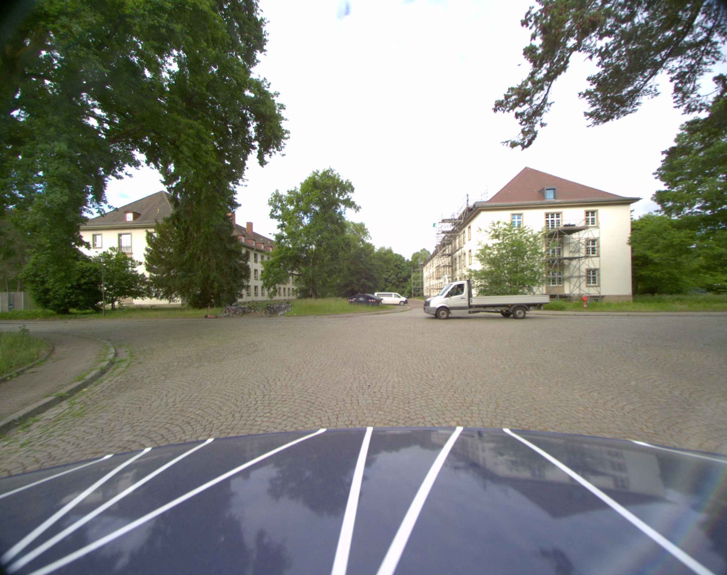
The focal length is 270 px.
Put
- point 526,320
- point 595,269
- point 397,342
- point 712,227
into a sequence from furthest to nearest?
point 595,269
point 712,227
point 526,320
point 397,342

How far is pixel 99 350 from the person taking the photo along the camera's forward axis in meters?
9.31

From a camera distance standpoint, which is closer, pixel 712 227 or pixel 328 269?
pixel 712 227

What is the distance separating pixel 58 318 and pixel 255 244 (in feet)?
121

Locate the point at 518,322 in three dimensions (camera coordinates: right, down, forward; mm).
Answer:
(8722, 1960, 14681)

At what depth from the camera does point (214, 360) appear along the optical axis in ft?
24.8

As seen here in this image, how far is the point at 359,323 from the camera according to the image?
50.2 ft

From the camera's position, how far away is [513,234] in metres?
27.7

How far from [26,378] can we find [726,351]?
1825 centimetres

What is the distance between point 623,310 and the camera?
1902 centimetres

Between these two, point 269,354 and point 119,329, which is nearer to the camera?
point 269,354

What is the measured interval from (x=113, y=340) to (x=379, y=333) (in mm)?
12110

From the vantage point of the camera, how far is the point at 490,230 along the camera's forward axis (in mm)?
32257

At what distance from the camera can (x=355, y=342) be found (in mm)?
9380

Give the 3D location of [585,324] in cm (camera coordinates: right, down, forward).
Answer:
(1163, 191, 1357)

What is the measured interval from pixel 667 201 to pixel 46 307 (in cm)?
5639

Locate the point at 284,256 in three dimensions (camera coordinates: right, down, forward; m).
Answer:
(-12.20, -4.73, 41.91)

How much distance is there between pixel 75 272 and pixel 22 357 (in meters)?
2.65

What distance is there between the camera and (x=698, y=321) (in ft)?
44.1

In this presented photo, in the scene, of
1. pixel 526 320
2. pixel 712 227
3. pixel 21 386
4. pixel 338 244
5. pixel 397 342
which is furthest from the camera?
pixel 338 244

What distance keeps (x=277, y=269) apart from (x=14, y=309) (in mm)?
26061

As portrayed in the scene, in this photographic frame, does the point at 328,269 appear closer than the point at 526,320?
No

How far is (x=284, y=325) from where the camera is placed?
15.6 metres
